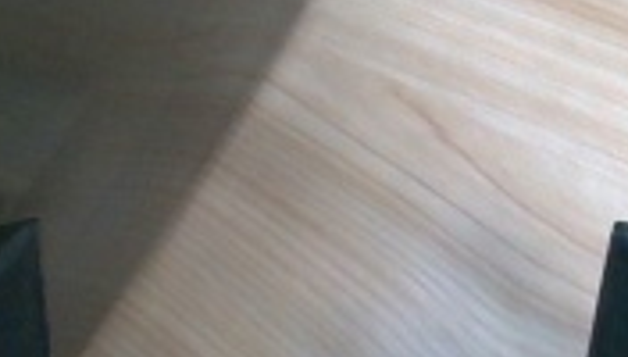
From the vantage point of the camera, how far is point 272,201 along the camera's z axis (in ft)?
0.52

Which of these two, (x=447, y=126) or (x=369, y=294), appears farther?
(x=447, y=126)

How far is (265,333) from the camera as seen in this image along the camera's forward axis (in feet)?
0.46

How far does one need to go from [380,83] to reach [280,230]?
0.139 ft

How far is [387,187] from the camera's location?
15.9cm

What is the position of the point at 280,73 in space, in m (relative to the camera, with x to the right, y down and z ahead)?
(-0.008, -0.024, 0.177)

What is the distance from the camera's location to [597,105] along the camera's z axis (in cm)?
16.8

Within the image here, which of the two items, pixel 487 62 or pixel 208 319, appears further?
pixel 487 62

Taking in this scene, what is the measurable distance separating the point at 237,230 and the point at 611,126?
0.260ft

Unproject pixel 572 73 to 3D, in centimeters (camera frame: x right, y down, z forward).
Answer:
(5.5, -2.2, 17.4)

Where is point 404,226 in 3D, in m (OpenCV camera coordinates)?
(0.017, 0.010, 0.153)

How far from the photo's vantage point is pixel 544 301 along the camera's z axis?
0.14 metres

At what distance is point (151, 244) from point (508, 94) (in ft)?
0.27

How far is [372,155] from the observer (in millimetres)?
163

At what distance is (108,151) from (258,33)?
4.6 cm

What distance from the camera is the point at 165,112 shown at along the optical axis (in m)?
0.17

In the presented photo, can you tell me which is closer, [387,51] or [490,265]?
[490,265]

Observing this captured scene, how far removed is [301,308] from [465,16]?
8.2 cm

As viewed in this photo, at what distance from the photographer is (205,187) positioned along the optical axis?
6.32 inches

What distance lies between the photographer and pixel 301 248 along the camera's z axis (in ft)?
0.50

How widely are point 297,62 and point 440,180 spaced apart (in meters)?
0.04
